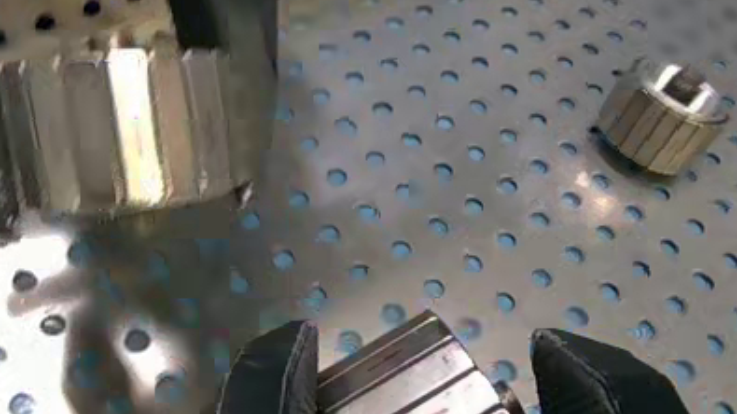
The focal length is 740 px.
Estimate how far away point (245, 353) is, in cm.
9.0
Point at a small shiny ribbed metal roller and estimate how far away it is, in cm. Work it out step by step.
Location: (661, 118)
Opposite edges: (631, 160), (695, 69)
Size in the image = sqrt((695 - 631)^2 + (160 - 69)^2) = 111 px
Actual size ≈ 3.6 cm
Distance = focal length * actual size / size in the image = 740 * 3.6 / 111 = 24.0 cm
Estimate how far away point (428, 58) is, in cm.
24.9
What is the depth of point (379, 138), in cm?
22.7
